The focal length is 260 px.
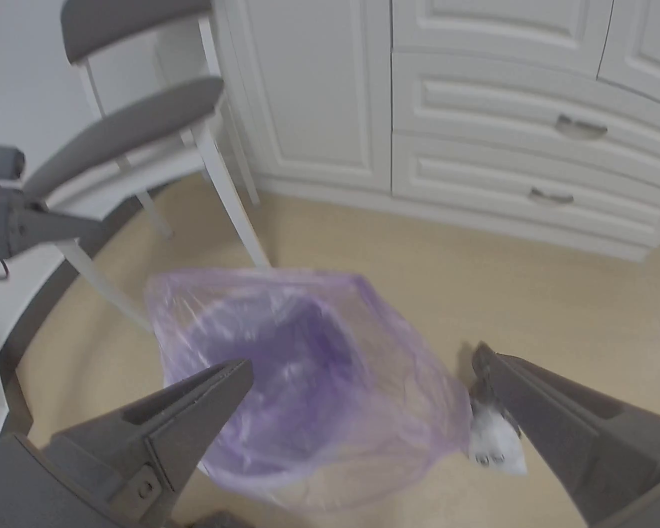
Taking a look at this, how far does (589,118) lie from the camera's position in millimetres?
288

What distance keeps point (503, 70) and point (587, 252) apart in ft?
1.84

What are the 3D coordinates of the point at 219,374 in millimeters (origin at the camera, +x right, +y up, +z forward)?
(-38, -38, 84)

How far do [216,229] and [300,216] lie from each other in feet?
0.93

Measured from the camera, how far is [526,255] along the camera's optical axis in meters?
0.56

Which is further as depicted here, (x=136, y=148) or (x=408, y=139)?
(x=408, y=139)

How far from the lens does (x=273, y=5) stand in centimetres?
38.7

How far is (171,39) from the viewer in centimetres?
50.6

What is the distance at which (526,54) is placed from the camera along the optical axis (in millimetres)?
275

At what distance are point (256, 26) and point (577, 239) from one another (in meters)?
0.97

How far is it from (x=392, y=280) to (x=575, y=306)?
1.484 ft

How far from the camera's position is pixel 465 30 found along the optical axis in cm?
29.8

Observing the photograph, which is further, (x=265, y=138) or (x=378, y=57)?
(x=265, y=138)

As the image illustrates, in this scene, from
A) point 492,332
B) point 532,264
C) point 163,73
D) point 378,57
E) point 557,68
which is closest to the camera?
point 557,68

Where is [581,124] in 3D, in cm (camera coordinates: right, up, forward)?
(47.4, 25.5, 30.6)

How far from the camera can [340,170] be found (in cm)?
67.7

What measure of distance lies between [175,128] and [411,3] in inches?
17.25

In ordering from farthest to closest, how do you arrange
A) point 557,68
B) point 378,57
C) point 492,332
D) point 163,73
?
point 163,73
point 492,332
point 378,57
point 557,68

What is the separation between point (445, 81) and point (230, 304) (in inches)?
20.69

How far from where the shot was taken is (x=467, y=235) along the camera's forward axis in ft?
2.08

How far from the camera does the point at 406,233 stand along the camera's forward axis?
26.67 inches

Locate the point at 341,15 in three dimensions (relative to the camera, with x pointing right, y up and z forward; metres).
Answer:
(0.007, 0.473, 0.364)

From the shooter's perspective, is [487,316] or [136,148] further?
[487,316]
